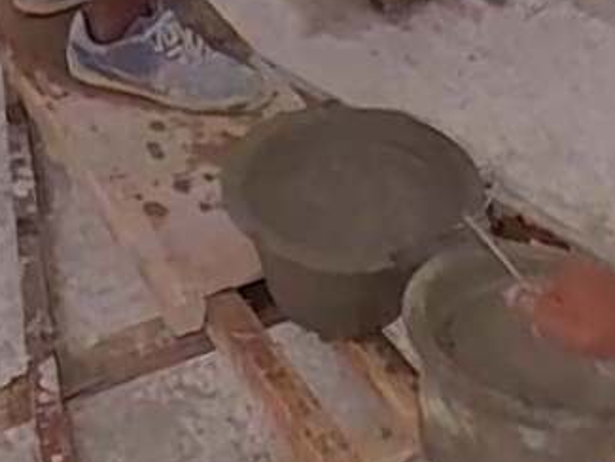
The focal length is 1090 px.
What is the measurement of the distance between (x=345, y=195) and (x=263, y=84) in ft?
1.306

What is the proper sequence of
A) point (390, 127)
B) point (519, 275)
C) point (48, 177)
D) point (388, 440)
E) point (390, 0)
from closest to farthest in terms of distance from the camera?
point (519, 275) < point (390, 127) < point (388, 440) < point (48, 177) < point (390, 0)

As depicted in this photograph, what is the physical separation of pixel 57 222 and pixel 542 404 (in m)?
1.315

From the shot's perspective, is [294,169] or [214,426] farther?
[214,426]

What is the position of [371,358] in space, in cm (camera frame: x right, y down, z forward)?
(6.6, 13.1, 111.6)

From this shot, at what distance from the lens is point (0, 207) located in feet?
6.563

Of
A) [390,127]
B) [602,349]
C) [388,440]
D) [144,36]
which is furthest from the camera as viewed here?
[388,440]

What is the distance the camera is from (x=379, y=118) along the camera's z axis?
115.9 centimetres

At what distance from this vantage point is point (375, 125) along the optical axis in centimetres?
115.4

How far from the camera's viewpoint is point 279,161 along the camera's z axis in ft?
3.641

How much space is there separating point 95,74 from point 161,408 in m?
0.550

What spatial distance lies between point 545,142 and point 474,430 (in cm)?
133.1

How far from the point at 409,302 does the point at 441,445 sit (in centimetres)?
14.1

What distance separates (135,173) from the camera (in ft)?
4.336

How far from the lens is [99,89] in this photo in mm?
1424

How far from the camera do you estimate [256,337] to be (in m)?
1.149

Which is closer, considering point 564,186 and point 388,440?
point 388,440

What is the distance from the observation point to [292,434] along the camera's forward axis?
1.058m

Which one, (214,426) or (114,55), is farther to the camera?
(214,426)

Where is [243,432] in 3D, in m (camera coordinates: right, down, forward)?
(-0.097, 0.306, 1.667)

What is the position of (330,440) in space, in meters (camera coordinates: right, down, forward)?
(0.022, 0.199, 1.040)

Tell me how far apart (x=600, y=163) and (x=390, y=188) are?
116.9 cm

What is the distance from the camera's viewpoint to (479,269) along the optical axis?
100.1cm
